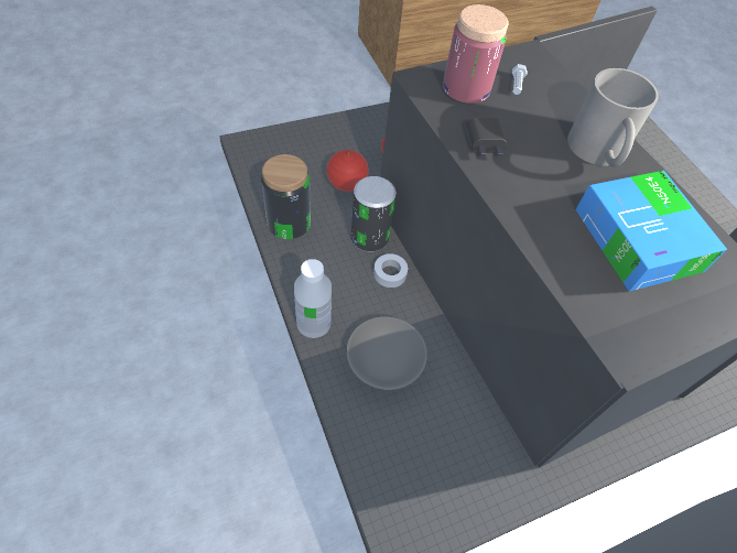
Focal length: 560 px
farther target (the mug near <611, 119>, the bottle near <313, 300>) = The bottle.
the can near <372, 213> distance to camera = 870 mm.
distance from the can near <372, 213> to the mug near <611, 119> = 363 mm.
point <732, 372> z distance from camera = 873 mm.
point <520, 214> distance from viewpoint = 664 mm.
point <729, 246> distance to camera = 659 mm.
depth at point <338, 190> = 1033 mm.
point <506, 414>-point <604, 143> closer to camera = Point <604, 143>.
